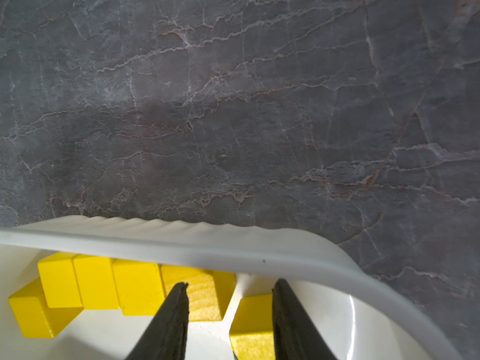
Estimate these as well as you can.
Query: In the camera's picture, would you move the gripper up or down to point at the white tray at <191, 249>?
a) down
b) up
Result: b)
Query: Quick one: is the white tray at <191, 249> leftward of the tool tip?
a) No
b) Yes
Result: b)
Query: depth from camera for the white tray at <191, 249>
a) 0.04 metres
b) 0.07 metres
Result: b)
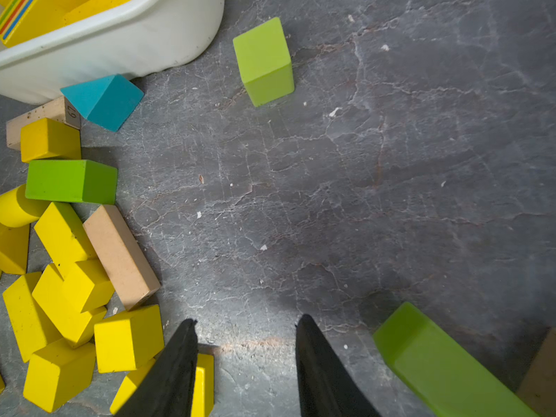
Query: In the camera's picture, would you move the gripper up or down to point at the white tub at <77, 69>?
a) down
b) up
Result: b)
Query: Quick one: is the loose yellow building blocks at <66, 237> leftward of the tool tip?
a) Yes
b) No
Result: a)
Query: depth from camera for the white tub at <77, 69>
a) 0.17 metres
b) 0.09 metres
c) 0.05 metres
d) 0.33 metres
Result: a)
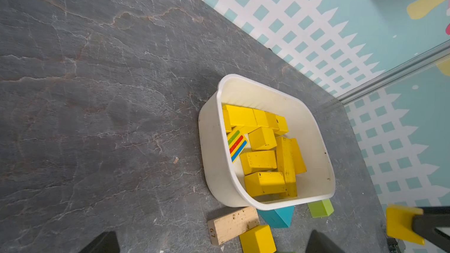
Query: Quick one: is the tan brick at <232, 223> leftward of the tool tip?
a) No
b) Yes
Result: a)
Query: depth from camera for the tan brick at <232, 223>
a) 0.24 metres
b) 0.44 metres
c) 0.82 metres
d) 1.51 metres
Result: a)
